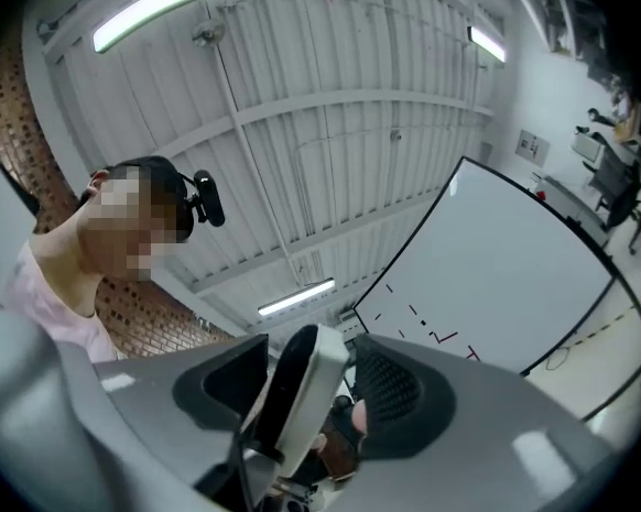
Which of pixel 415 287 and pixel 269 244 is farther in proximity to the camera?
pixel 269 244

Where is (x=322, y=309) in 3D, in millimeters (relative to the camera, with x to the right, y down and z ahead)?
(44, 1229, 3689)

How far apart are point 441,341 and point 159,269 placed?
2.473 meters

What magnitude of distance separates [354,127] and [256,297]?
2.826m

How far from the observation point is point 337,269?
3058 millimetres

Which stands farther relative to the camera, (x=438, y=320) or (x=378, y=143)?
(x=378, y=143)

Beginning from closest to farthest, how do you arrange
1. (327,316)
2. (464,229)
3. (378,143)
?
(464,229) → (378,143) → (327,316)

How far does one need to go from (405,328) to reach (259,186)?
1560 mm

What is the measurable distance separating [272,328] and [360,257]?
7.628ft

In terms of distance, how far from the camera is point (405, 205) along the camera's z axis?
2.441 meters

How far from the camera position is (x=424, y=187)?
2508mm

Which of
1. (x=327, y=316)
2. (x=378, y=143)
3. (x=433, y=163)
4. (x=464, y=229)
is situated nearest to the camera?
(x=464, y=229)

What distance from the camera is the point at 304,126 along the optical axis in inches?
51.54

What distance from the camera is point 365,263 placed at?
3.294 m

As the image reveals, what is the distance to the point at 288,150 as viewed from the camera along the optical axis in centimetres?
141.2

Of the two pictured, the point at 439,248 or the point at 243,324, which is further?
the point at 243,324

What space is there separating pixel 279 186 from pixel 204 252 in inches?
47.34

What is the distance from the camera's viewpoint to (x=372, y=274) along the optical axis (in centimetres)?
377.2

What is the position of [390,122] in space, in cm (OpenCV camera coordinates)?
(83.8, -154.5, 155.5)

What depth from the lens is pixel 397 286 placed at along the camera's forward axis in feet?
3.198

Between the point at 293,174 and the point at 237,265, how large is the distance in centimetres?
135.0

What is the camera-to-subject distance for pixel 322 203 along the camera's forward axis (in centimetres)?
198.0

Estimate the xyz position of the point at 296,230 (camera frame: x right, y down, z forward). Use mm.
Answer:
(-305, -328, 2115)
